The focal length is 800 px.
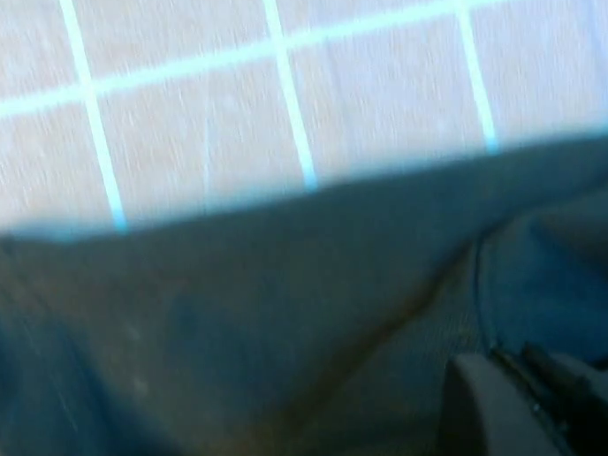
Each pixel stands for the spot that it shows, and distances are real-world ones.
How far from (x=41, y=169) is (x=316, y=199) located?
2.53 inches

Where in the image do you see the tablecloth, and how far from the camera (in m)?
(171,21), 0.187 m

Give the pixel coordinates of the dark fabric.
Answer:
(214, 346)

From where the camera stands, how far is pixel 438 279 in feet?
0.625

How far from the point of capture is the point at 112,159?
0.181 meters

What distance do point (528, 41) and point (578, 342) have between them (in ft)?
0.243

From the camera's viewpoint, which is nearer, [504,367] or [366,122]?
[504,367]

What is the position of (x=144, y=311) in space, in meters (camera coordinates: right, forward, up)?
(-0.035, 0.173, -0.018)

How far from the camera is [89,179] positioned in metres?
0.180

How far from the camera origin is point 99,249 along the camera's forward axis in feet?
0.584

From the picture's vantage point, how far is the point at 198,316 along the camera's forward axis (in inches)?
6.88

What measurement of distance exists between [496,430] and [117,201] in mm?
109

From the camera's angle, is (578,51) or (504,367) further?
(578,51)

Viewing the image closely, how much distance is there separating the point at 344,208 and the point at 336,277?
0.017m

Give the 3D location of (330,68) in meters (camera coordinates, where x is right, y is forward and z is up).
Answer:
(0.006, 0.194, 0.039)

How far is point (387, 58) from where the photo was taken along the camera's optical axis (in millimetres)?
198

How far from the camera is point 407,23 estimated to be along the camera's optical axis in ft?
0.654

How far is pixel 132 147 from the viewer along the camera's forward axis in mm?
183

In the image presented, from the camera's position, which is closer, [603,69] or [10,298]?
[10,298]
